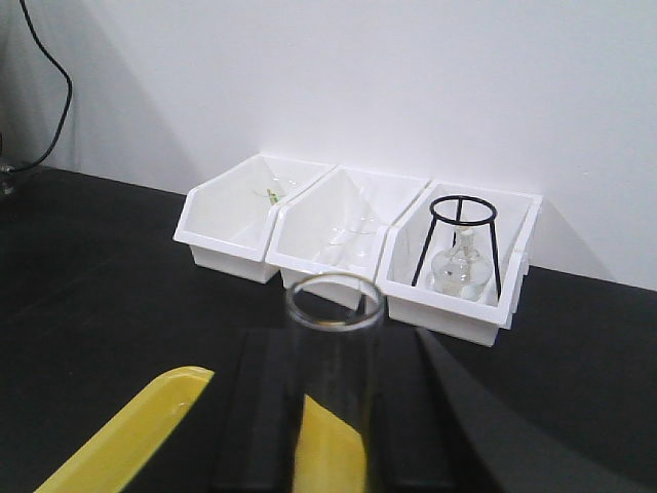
distance from camera to the surface at x=35, y=17 (centimetres) = 103
distance from camera to the surface at x=293, y=440 (centimetres) = 9
distance from camera to the surface at x=196, y=295 (centimetres) = 72
distance from camera to the surface at x=429, y=102 (centimetres) = 74
